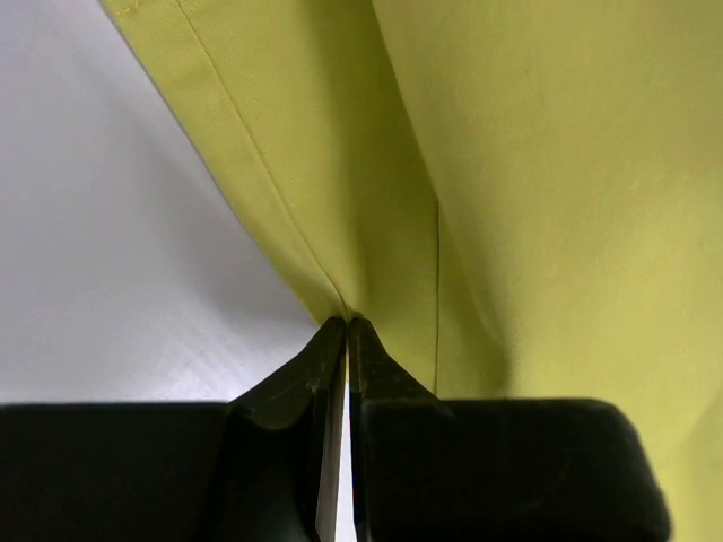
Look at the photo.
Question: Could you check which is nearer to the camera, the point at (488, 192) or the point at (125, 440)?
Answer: The point at (125, 440).

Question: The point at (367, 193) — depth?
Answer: 135 millimetres.

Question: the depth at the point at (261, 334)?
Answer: 145 millimetres.

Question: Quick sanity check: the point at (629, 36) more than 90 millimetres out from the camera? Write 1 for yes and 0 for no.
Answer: 1

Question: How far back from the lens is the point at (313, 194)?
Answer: 129 millimetres.

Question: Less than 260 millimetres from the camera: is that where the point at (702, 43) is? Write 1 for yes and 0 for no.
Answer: 1

